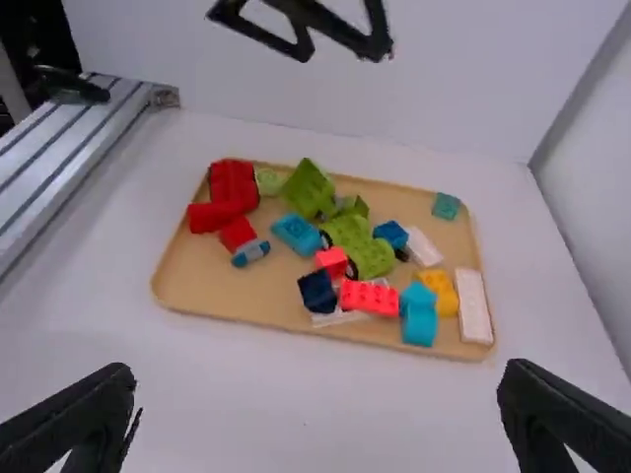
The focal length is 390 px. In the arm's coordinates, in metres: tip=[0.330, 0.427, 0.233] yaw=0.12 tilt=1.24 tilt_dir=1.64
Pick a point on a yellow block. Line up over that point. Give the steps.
Yellow block: pixel (437, 281)
Going straight down, the gripper lands: below the picture
Offset right in the picture ≈ 0.172 m
Offset up in the picture ≈ 0.241 m
Picture right, in the arm's axes = (cos(yaw), sin(yaw)) = (cos(0.12), sin(0.12)) = (0.993, 0.120)
Picture up, in the arm's axes = (-sin(yaw), cos(yaw)) = (-0.120, 0.993)
Move = offset right × picture right + offset up × picture up = 0.172 × (0.993, 0.120) + 0.241 × (-0.120, 0.993) = (0.142, 0.260) m
New position = tip + move = (0.330, 0.427) + (0.142, 0.260) = (0.472, 0.687) m
Distance to move = √(0.142² + 0.260²) = 0.296 m
Lined up already (within 0.02 m)? 0.296 ≥ 0.02, so no
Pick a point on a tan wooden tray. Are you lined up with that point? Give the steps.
Tan wooden tray: pixel (195, 281)
Going straight down, the gripper lands: below the picture
Offset right in the picture ≈ -0.102 m
Offset up in the picture ≈ 0.228 m
Picture right, in the arm's axes = (cos(yaw), sin(yaw)) = (cos(0.12), sin(0.12)) = (0.993, 0.120)
Picture up, in the arm's axes = (-sin(yaw), cos(yaw)) = (-0.120, 0.993)
Move = offset right × picture right + offset up × picture up = -0.102 × (0.993, 0.120) + 0.228 × (-0.120, 0.993) = (-0.129, 0.214) m
New position = tip + move = (0.330, 0.427) + (-0.129, 0.214) = (0.201, 0.641) m
Distance to move = √((-0.129)² + 0.214²) = 0.250 m
Lined up (within 0.02 m)? 0.250 ≥ 0.02, so no
